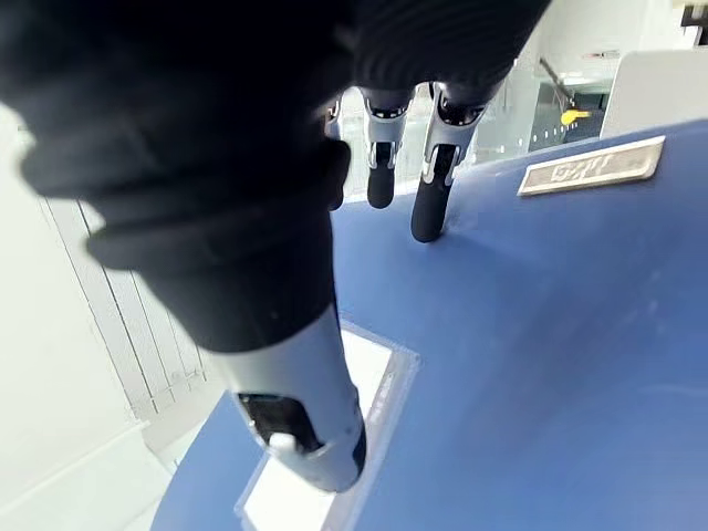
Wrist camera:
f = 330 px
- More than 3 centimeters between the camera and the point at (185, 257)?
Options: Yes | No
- Yes
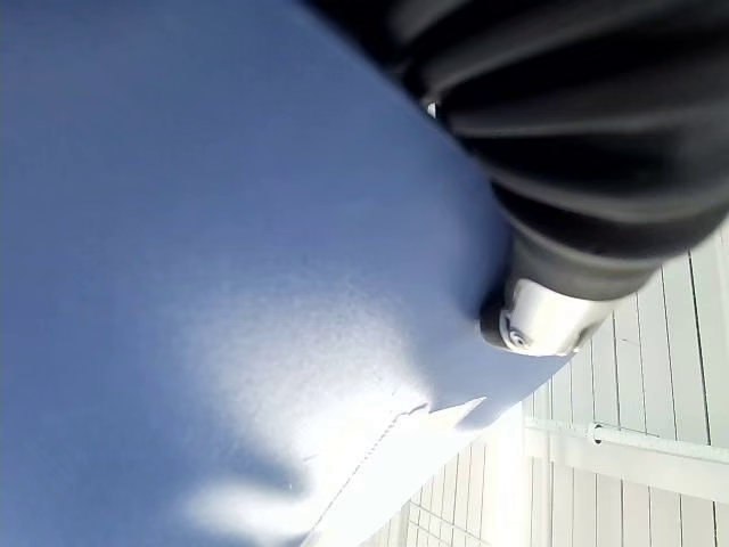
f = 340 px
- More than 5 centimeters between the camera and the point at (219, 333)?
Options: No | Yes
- Yes
